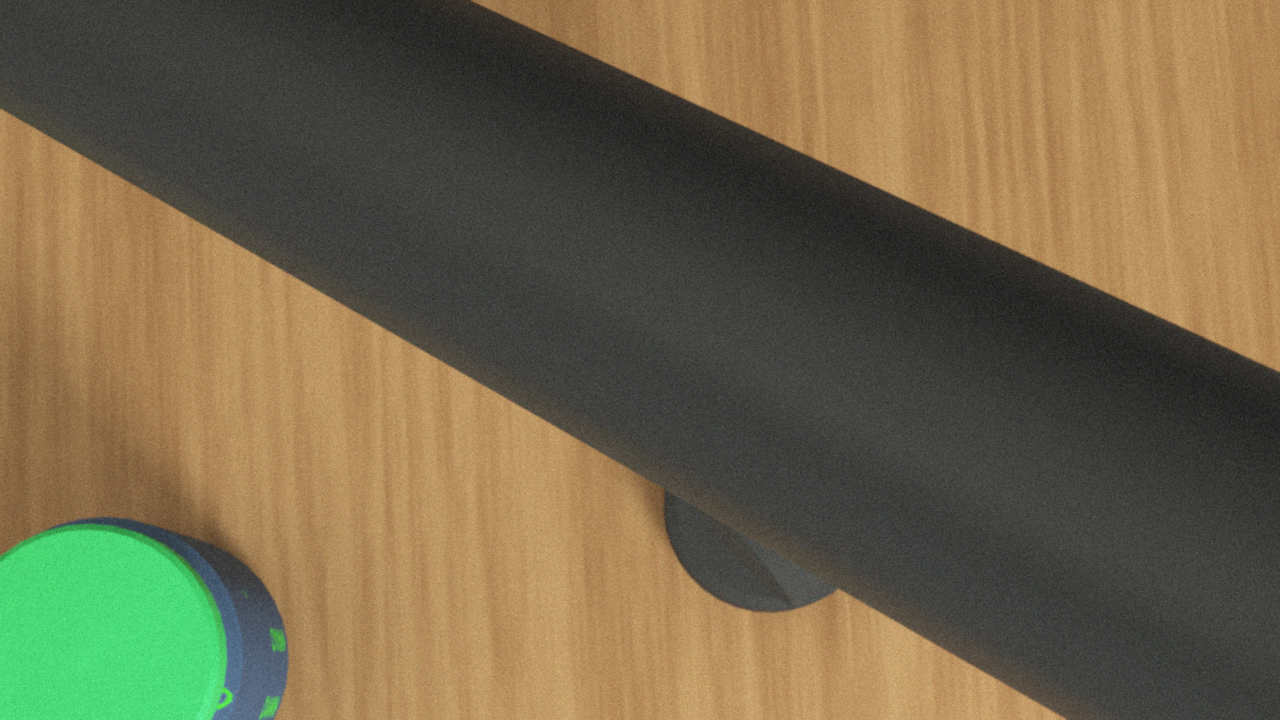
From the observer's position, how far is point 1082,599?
0.202 m

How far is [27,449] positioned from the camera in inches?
28.73

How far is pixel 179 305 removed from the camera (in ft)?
2.421

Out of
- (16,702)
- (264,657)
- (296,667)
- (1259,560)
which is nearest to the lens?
(1259,560)

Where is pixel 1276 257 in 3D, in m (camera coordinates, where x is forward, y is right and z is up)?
(0.741, 0.234, 0.038)

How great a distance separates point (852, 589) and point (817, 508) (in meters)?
0.013

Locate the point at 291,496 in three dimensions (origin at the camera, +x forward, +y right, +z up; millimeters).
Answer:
(727, -126, -49)

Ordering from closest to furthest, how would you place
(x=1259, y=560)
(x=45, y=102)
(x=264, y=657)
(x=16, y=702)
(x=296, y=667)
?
(x=1259, y=560) → (x=45, y=102) → (x=16, y=702) → (x=264, y=657) → (x=296, y=667)

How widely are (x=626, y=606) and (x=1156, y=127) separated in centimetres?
26.4

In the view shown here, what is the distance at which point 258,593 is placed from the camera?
0.690 metres

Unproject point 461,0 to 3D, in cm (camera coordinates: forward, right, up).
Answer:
(26.2, -2.3, 4.7)

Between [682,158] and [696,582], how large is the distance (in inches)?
19.38

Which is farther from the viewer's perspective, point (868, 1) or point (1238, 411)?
point (868, 1)

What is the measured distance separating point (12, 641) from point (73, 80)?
14.82 inches

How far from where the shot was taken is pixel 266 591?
2.330 ft

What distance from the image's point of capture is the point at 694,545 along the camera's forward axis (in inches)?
27.14

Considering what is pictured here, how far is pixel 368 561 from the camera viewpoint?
2.373 feet

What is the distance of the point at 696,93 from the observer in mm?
750

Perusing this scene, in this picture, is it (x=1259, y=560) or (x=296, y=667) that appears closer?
(x=1259, y=560)

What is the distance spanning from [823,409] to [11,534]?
56.8cm

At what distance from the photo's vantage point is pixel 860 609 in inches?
28.38

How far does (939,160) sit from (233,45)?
51.6 cm
